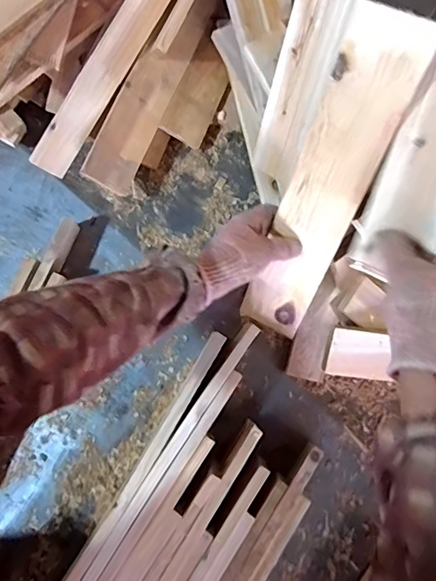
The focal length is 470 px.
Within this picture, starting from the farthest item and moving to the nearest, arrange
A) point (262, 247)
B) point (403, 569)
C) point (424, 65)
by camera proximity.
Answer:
point (262, 247)
point (424, 65)
point (403, 569)

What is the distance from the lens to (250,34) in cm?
60.0

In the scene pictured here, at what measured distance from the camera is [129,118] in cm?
62.4

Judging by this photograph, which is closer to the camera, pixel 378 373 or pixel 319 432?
pixel 378 373

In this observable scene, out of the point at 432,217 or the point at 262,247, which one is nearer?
the point at 432,217

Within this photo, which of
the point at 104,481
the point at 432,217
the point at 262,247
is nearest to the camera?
the point at 432,217

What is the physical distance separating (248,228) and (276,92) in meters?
0.17

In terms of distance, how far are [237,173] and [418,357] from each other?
40.4 cm

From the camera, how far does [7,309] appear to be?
0.37 meters

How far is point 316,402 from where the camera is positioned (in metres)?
0.67

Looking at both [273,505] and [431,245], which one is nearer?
[431,245]

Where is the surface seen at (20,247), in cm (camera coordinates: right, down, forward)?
(-29.3, -6.6, 67.8)

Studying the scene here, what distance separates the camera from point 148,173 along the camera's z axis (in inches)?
27.51

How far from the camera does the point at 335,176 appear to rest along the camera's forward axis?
503 millimetres

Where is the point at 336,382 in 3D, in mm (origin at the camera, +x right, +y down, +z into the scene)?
(159, 121, 670)

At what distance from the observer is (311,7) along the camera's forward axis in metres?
0.47

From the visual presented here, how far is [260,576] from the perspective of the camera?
56.8 centimetres

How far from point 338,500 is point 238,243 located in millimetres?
369

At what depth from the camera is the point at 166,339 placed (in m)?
0.66

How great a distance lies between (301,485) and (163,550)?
0.17 m

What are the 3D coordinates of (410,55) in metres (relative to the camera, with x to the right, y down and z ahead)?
(0.175, -0.215, 0.417)

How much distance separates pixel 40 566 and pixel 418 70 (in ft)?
2.33
